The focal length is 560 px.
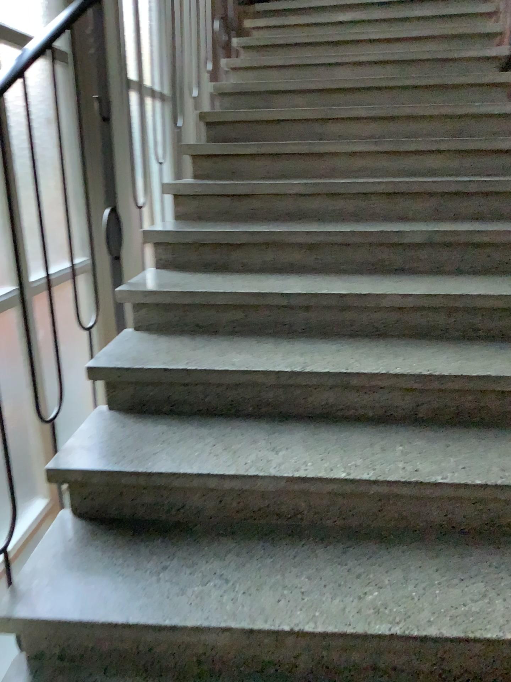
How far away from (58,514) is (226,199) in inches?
56.8

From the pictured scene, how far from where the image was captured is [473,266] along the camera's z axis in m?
2.02

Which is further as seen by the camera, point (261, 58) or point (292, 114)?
point (261, 58)

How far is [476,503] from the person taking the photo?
4.48 ft

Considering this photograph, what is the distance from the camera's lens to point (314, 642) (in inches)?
46.0

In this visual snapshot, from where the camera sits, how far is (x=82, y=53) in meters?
2.47

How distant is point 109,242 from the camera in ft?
7.89

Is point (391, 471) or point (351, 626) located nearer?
point (351, 626)

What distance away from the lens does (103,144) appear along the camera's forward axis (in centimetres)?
241

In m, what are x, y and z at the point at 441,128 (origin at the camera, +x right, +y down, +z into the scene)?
(0.90, -0.99, 2.71)

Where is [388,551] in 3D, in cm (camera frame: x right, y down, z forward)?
(32, 52, 134)

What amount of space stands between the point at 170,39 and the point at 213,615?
2629 mm

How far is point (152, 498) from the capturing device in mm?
1437

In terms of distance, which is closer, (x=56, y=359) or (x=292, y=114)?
(x=56, y=359)

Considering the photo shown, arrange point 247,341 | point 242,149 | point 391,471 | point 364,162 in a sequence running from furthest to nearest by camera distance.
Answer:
1. point 242,149
2. point 364,162
3. point 247,341
4. point 391,471

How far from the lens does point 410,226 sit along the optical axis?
212cm

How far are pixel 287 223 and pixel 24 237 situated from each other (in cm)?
117

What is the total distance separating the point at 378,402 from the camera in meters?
1.63

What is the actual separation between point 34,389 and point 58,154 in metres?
1.39

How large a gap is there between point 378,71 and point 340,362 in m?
2.23

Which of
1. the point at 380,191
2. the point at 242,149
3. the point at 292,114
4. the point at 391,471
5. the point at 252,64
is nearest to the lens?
the point at 391,471

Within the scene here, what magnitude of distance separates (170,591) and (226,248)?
50.7 inches

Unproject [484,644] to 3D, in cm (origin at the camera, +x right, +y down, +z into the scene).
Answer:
(46, 63, 114)
